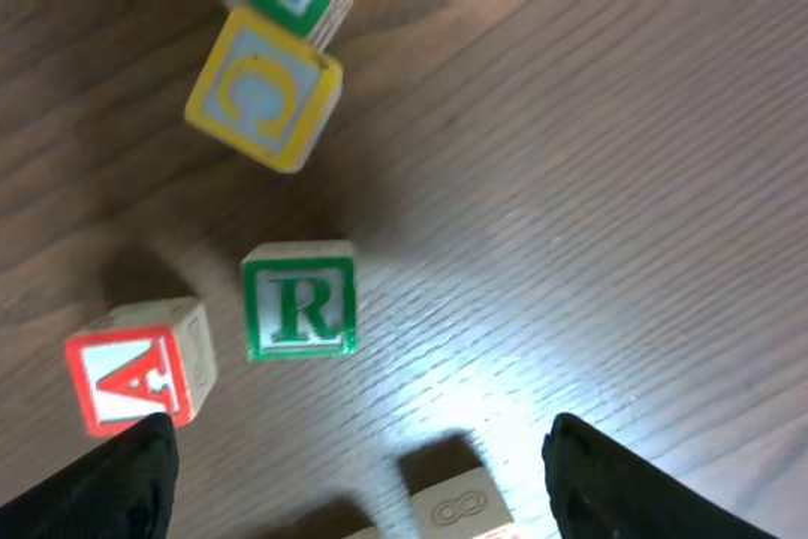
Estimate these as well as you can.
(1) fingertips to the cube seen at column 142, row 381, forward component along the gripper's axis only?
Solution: 34 mm
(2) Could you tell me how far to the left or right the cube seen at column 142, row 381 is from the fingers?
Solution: left: 57 mm
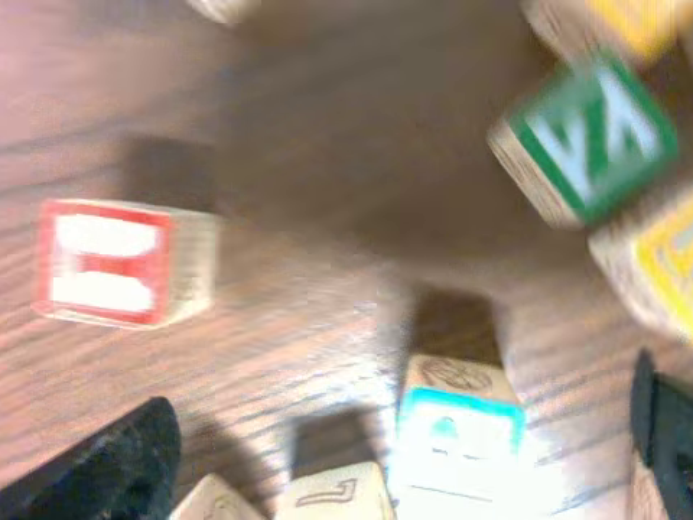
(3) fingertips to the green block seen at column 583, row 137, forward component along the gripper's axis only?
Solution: 40 mm
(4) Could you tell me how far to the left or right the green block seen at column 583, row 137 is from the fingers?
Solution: right: 44 mm
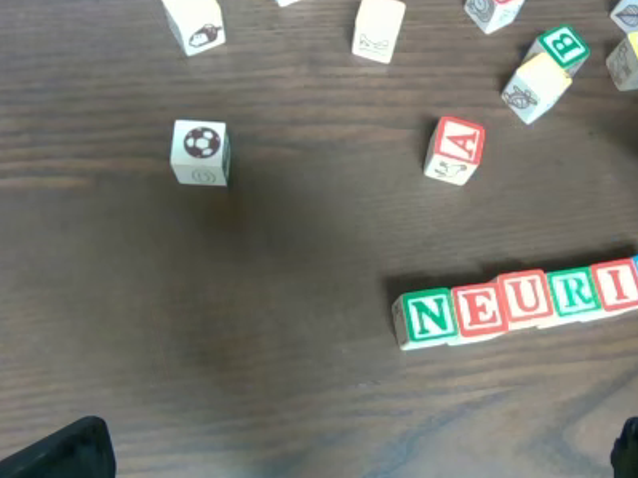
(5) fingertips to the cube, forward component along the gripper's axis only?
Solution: 258 mm
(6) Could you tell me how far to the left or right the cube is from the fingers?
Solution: right: 60 mm
